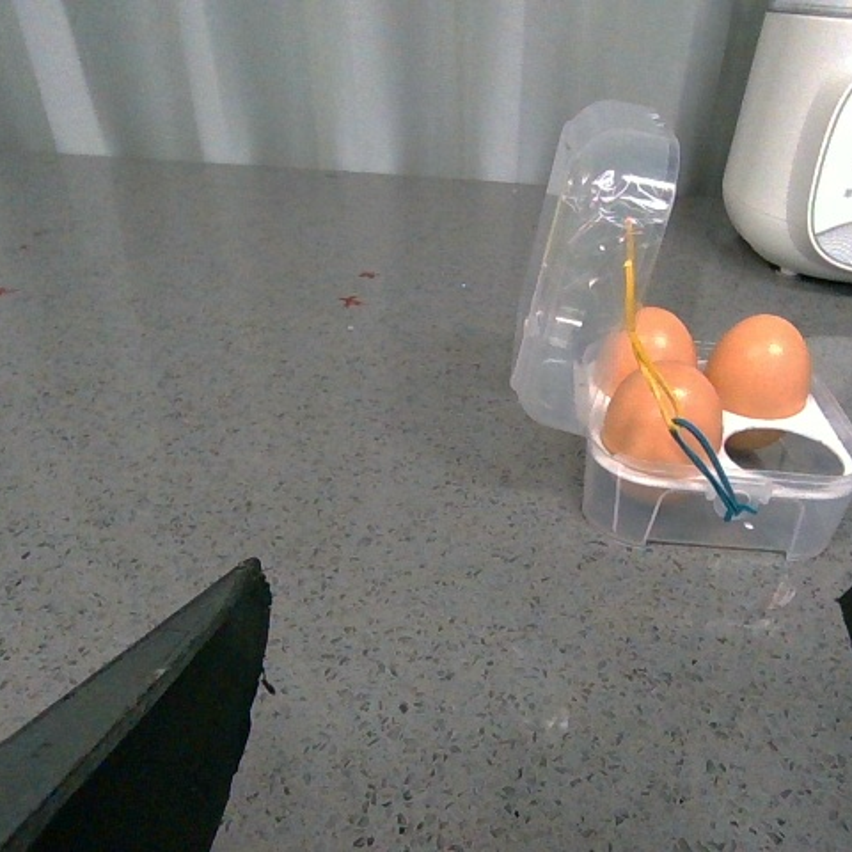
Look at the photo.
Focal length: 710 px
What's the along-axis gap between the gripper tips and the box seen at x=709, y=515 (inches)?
4.7

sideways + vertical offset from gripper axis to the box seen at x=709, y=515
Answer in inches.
2.6 right; 3.0 down

